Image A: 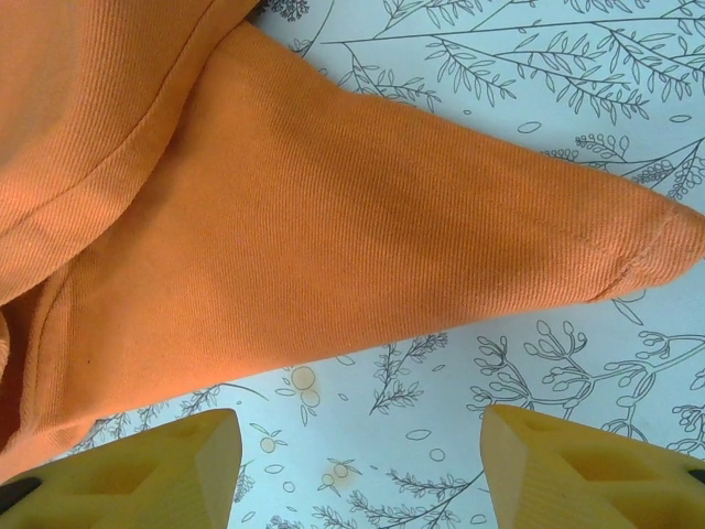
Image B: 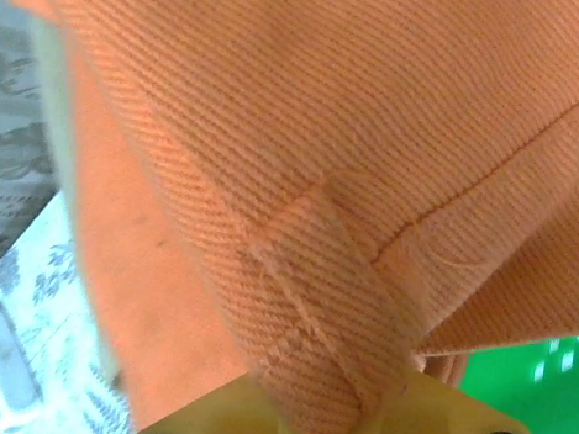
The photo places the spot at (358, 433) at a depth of 6.3 centimeters.
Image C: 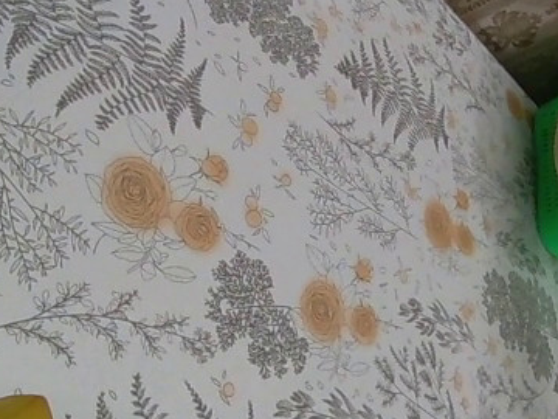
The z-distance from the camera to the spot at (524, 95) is 73.0 centimeters.
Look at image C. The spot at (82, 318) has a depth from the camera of 28.4 centimeters.
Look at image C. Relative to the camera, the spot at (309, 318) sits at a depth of 38.3 centimeters.
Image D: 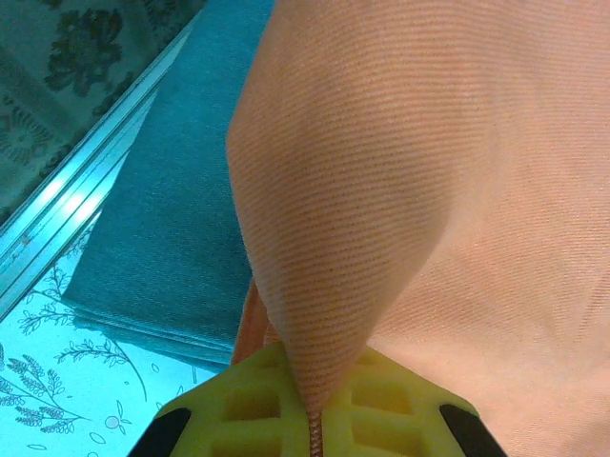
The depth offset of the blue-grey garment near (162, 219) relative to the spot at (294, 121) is 15.0 centimeters.
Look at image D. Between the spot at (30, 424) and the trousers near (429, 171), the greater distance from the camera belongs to the spot at (30, 424).
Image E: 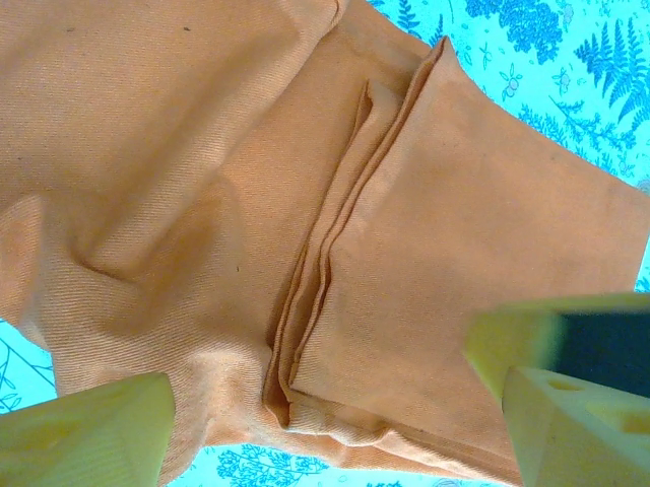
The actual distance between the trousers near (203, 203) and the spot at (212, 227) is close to 1.6 centimeters.
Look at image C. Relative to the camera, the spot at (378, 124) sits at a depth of 49.2 centimeters.
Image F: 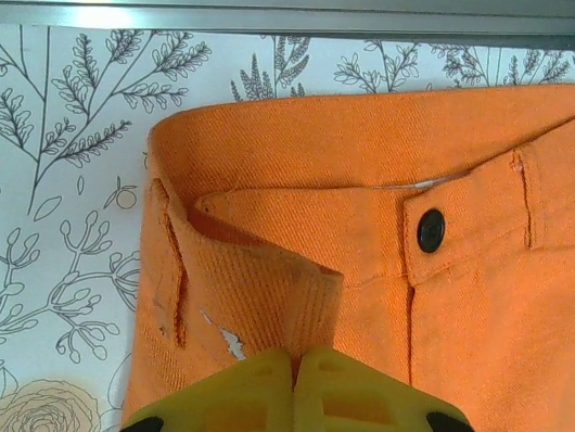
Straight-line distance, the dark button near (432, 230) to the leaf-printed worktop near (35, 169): 16.0 centimeters.
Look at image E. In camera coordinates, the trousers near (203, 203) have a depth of 20.8 centimeters.
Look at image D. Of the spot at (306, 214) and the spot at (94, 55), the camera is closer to the spot at (306, 214).
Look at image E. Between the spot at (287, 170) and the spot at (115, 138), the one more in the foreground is the spot at (115, 138).
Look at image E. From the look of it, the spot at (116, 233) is 16.8 centimeters from the camera.
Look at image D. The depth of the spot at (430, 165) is 7.6 centimeters.
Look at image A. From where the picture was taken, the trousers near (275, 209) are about 16.1 centimeters away.
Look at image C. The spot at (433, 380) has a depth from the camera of 45.7 centimeters.
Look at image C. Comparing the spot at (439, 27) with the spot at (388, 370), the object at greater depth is the spot at (439, 27).
